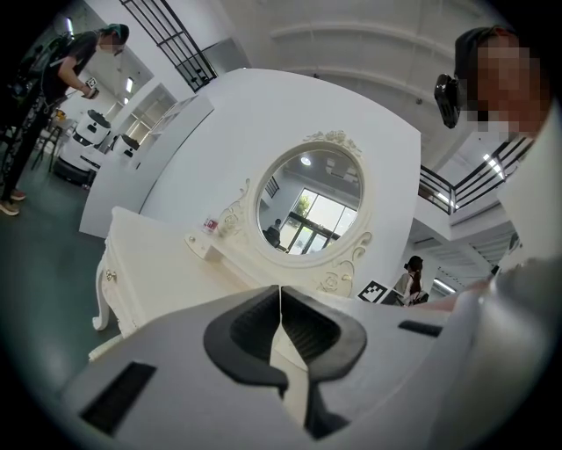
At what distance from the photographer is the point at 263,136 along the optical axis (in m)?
0.812

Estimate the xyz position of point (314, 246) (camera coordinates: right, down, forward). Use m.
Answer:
(0.138, 0.096, 0.528)

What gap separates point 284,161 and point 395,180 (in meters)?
0.581

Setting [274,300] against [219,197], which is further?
[219,197]

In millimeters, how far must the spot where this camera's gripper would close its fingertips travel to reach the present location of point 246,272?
351

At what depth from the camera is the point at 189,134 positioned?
1213 mm

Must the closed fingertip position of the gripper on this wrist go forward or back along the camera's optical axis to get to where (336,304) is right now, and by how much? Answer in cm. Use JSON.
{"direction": "back", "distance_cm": 3.9}

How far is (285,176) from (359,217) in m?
0.414

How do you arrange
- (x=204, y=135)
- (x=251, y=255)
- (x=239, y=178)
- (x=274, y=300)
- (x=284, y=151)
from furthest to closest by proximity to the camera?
(x=204, y=135)
(x=239, y=178)
(x=284, y=151)
(x=251, y=255)
(x=274, y=300)

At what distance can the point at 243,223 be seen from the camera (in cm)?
60.2

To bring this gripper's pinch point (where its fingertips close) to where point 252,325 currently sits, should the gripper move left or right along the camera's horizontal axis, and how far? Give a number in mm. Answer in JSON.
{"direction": "left", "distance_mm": 26}

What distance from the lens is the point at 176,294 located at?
24.1cm

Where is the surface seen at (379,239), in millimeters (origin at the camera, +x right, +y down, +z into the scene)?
(408, 68, 471)

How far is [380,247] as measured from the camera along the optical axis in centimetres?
46.3

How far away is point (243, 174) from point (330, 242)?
612 millimetres

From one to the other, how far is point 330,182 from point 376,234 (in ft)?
1.027

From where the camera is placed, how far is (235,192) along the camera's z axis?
70.5 centimetres

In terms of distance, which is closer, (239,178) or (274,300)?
(274,300)

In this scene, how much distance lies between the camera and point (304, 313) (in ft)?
0.246

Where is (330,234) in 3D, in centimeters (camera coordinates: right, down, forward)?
(20.5, 4.6, 52.6)

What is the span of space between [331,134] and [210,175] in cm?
82.0

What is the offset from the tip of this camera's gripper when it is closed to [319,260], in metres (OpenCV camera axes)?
(0.132, 0.084, 0.355)

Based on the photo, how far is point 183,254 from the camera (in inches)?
16.68

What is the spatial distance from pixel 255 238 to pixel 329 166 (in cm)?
50.9

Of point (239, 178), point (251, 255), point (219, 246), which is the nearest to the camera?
point (219, 246)

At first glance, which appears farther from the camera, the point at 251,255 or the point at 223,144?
the point at 223,144

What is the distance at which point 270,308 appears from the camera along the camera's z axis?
0.089 metres
